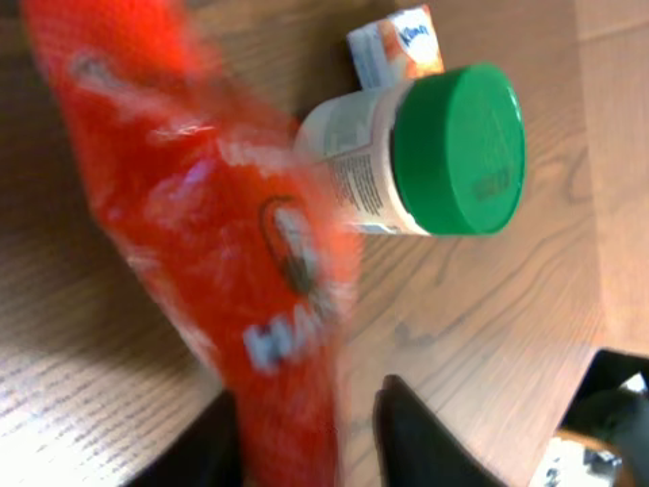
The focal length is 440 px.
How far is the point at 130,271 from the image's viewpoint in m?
0.16

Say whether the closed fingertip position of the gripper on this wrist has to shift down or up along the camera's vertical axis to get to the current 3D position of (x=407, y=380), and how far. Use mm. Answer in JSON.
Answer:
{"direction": "down", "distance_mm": 55}

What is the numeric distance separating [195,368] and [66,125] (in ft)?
0.34

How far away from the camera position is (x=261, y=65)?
198 millimetres

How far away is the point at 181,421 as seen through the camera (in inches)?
6.95

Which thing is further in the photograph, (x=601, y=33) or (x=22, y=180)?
(x=601, y=33)

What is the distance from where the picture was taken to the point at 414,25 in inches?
8.72

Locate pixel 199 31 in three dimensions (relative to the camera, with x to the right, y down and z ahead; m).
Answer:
(-0.051, -0.086, 0.176)

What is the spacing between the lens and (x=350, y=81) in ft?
0.78

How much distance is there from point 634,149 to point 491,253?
27.2 centimetres

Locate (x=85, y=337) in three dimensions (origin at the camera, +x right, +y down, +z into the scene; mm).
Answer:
(-84, 33, 150)

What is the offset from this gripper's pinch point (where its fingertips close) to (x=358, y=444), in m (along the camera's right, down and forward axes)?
(0.023, 0.081, 0.157)

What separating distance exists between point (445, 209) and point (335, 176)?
0.05 meters

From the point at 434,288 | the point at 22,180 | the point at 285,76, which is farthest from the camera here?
the point at 434,288

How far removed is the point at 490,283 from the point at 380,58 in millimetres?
218

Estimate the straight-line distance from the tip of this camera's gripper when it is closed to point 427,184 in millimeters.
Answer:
93

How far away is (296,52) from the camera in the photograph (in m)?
0.21

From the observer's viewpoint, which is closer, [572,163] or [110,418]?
[110,418]

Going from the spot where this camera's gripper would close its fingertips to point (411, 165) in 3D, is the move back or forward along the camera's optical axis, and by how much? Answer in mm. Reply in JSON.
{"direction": "forward", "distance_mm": 64}

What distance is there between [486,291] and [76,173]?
308 millimetres

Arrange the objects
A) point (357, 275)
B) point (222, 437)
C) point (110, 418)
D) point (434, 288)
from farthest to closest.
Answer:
point (434, 288)
point (357, 275)
point (110, 418)
point (222, 437)

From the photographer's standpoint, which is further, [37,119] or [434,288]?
[434,288]

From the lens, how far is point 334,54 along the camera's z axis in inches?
9.02

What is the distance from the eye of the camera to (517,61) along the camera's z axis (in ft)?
1.26

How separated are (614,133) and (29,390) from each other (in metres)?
0.58

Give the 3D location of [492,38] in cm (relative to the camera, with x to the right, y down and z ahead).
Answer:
(13.4, -16.3, 35.2)

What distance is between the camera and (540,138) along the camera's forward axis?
0.43 metres
